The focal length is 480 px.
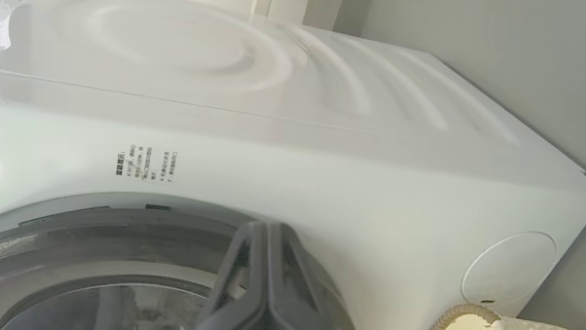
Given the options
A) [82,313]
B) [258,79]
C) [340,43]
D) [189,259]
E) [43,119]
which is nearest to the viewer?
[43,119]

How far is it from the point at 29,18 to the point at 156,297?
1.069ft

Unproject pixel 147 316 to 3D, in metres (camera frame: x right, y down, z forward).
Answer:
(-0.156, 0.161, 0.486)

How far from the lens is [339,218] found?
1.486ft

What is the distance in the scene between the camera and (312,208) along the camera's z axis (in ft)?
1.449

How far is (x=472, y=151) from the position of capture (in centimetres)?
51.1

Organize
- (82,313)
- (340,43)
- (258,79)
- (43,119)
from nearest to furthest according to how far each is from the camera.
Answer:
(43,119) < (82,313) < (258,79) < (340,43)

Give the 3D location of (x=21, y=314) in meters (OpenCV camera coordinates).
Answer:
(-0.259, 0.142, 0.424)

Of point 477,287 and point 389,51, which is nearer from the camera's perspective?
point 477,287

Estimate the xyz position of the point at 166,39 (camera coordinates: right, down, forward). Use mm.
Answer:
(-150, -147, 559)

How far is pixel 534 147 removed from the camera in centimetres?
57.9

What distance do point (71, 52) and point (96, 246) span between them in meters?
0.198

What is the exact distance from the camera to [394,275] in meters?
0.510

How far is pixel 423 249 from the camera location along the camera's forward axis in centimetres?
49.9

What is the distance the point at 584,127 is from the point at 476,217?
20.6 cm

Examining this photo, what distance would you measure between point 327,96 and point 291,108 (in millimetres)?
77

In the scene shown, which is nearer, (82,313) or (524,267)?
(82,313)

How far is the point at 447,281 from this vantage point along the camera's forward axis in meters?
0.532

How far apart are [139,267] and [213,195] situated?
0.088 m

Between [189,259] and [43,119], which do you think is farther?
[189,259]

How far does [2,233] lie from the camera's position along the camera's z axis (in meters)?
0.359

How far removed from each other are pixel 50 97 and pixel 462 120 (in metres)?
0.456

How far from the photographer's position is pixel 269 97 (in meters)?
0.485
